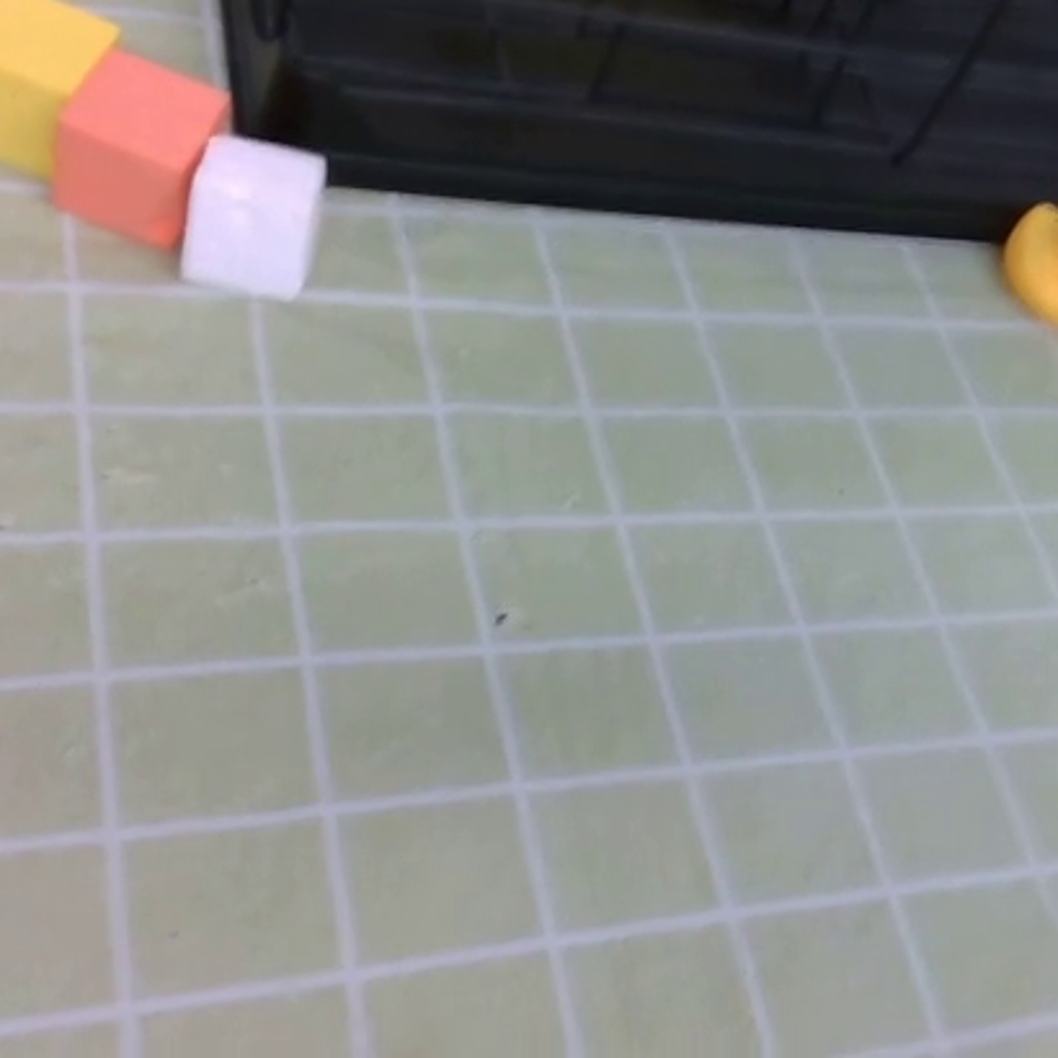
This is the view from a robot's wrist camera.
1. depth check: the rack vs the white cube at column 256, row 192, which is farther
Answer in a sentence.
The rack is the farther one.
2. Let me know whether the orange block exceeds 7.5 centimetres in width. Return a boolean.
False
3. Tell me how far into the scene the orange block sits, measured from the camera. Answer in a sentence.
I'd say 42.9 centimetres.
